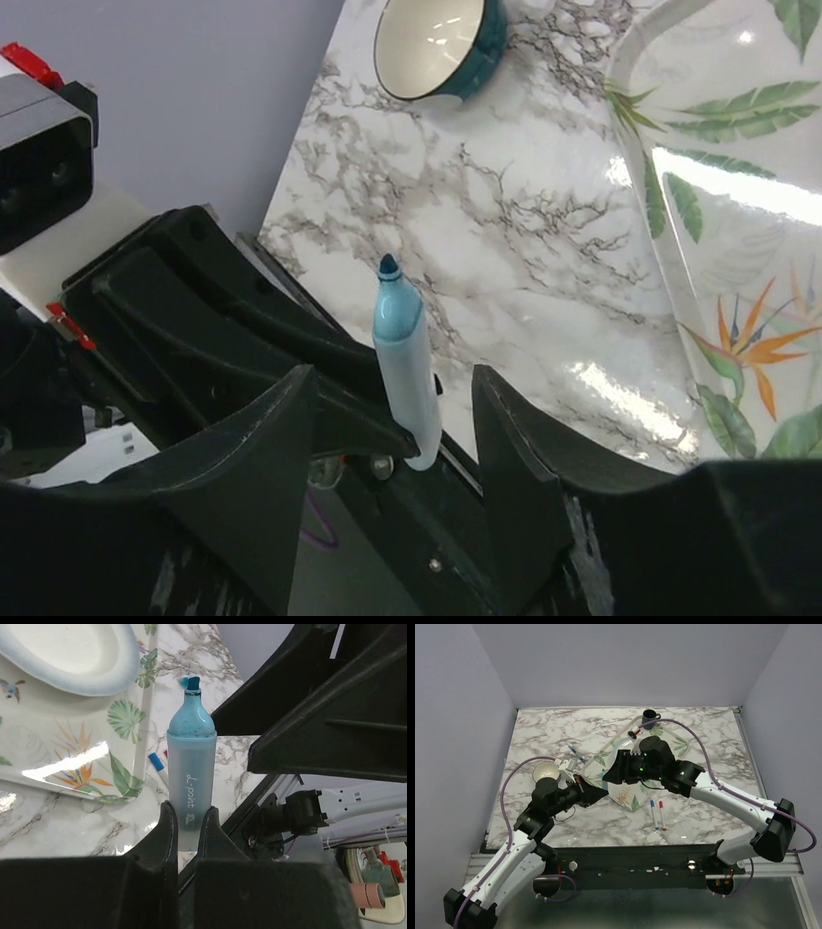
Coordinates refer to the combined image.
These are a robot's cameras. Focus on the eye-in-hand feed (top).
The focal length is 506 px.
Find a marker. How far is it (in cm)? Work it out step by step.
Position in the image: (406, 373)
Edge pixels: (379, 366), (430, 358)
Size in the image = √((430 - 379)² + (366 - 358)²) = 52 px
True size ≈ 1.7 cm
Distance from the camera = focal length · true size / size in the image = 506 · 1.7 / 52 = 16.5 cm
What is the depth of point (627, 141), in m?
0.337
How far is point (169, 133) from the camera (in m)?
0.555
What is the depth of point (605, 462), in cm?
7.7
